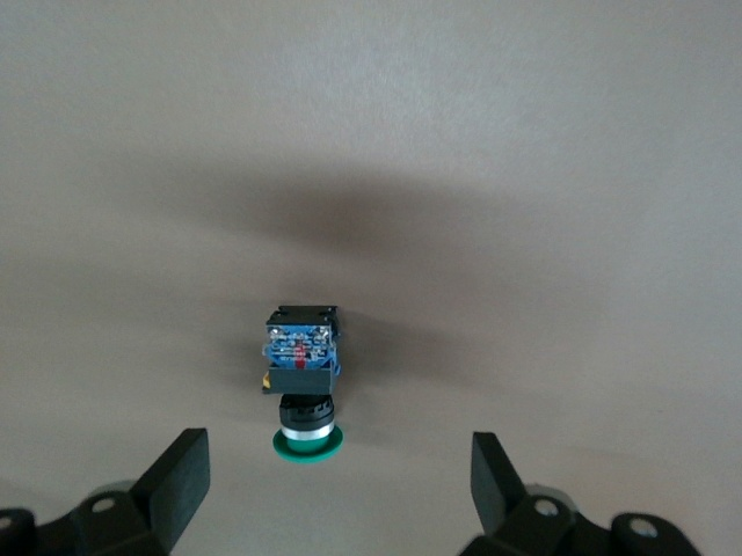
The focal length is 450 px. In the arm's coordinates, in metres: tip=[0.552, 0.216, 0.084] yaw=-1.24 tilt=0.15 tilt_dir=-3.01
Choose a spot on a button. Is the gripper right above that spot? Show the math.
Button: at (305, 382)
Spot straight below the gripper: (357, 345)
Offset right in the picture ≈ -0.025 m
Offset up in the picture ≈ -0.008 m
Picture right, in the arm's axes = (cos(yaw), sin(yaw)) = (cos(-1.24), sin(-1.24)) = (0.325, -0.946)
Picture up, in the arm's axes = (-sin(yaw), cos(yaw)) = (0.946, 0.325)
Move = offset right · picture right + offset up · picture up = -0.025 · (0.325, -0.946) + (-0.008) · (0.946, 0.325) = (-0.016, 0.021) m
Target = tip + move = (0.552, 0.216) + (-0.016, 0.021) = (0.536, 0.237) m
Length of the move = √((-0.016)² + 0.021²) = 0.026 m
Lined up (within 0.02 m)? 0.026 ≥ 0.02, so no
